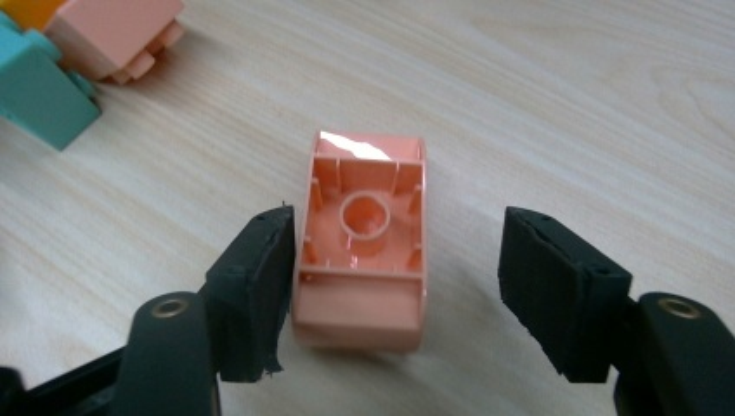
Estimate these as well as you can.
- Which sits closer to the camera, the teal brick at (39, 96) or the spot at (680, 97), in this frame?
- the teal brick at (39, 96)
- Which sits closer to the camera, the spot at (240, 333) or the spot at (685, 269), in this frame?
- the spot at (240, 333)
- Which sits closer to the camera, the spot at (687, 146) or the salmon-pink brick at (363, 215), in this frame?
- the salmon-pink brick at (363, 215)
